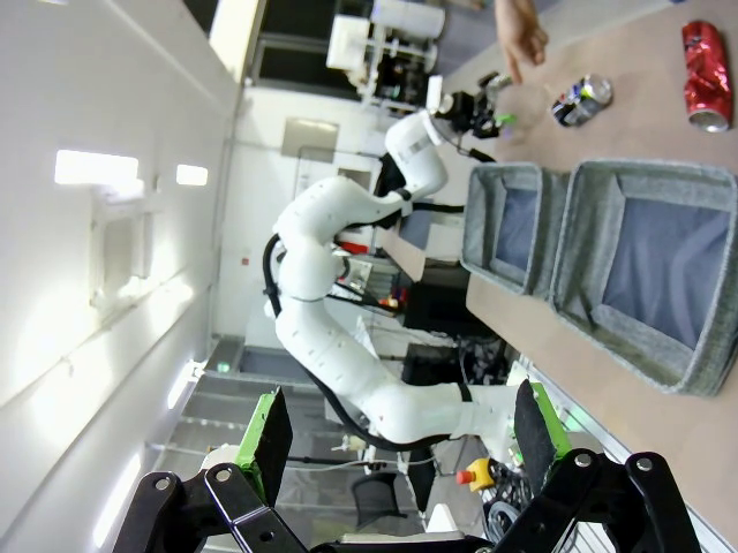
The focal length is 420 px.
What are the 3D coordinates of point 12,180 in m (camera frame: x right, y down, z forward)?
(-1.689, -0.497, 1.451)

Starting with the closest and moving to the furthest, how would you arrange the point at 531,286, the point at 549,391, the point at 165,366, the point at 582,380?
the point at 582,380 → the point at 531,286 → the point at 549,391 → the point at 165,366

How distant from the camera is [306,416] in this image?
4417 millimetres

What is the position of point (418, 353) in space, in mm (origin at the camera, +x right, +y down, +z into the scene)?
(354, 483, 2977)

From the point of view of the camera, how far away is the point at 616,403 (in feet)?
1.604

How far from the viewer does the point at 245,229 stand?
18.412 ft

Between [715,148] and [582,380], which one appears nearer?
[715,148]

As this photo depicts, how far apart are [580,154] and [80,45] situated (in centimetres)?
258.9

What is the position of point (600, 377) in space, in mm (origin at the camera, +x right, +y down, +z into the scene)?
(330, 131, 533)

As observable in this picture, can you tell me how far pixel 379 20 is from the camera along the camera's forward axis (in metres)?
4.076

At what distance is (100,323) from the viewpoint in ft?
8.255

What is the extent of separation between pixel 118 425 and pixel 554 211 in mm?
3310

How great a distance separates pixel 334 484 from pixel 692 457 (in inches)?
159.88

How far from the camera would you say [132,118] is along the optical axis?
2632 millimetres

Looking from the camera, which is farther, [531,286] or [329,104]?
[329,104]

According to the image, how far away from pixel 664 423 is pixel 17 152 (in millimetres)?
2425

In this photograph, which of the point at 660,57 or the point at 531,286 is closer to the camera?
the point at 660,57

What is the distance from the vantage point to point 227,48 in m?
4.401

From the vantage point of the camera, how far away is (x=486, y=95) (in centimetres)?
80.1

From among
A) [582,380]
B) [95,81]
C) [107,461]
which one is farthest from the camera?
[107,461]

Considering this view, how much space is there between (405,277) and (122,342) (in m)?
2.167

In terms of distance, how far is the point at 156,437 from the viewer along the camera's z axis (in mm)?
3555

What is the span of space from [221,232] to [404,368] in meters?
3.668
